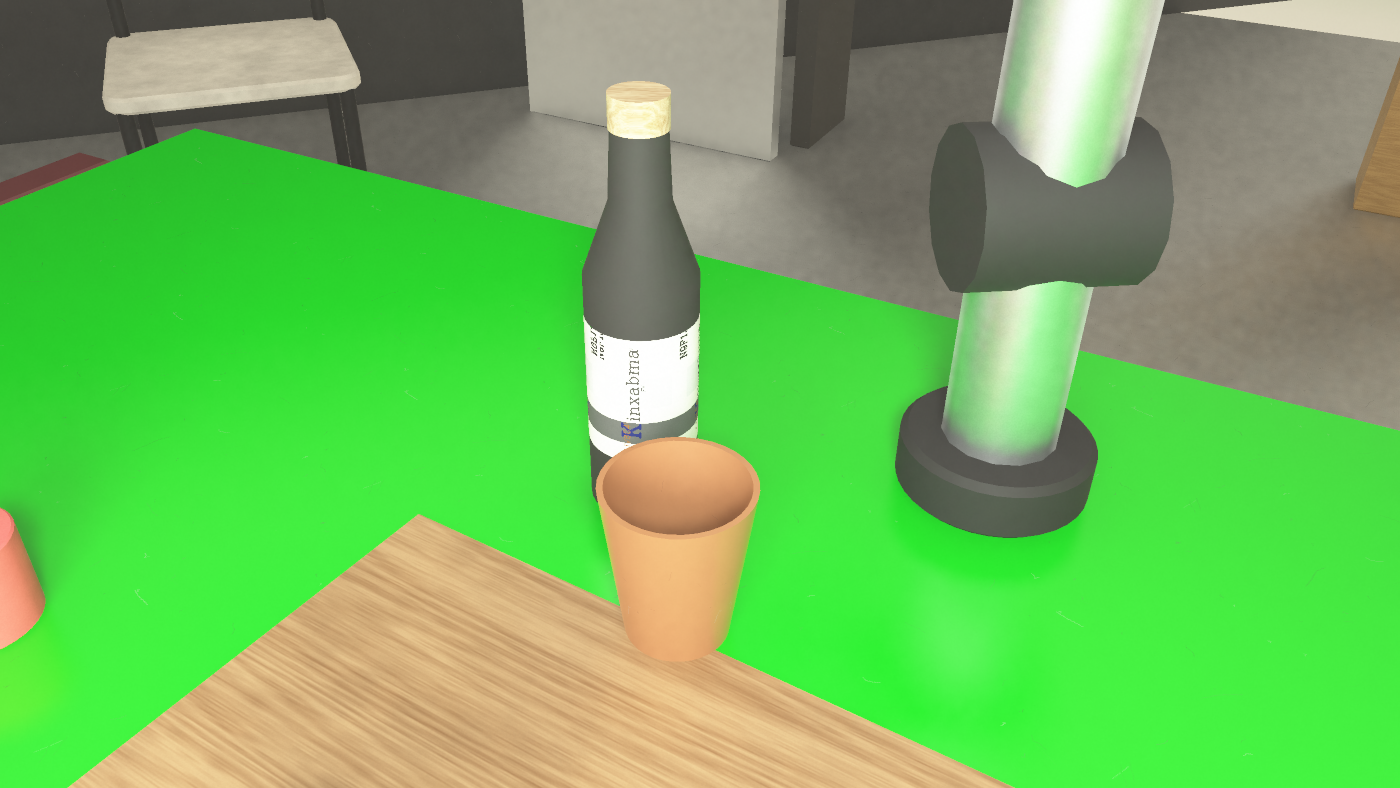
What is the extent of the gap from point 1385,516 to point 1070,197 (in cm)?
29.1

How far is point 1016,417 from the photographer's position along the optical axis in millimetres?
600

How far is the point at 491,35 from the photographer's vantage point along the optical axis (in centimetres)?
332.5

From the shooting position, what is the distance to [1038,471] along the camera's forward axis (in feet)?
2.010

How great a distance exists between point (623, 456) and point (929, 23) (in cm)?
365.5

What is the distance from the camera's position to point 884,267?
2.490 metres

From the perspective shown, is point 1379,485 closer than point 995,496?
No

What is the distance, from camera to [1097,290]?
241.7 centimetres

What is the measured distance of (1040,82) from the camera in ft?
1.658

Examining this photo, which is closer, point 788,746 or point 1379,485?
point 788,746

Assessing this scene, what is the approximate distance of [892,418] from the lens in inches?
28.09

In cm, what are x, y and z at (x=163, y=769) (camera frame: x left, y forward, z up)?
(22.9, 48.6, -16.0)

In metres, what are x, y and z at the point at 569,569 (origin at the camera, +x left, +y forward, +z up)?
(0.068, 0.594, -0.091)

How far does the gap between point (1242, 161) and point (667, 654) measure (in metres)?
2.982

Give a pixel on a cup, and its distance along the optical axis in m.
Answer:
(677, 571), 0.498 m

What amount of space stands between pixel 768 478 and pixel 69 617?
36.9cm

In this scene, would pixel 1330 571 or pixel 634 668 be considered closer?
pixel 634 668

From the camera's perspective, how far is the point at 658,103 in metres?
0.516
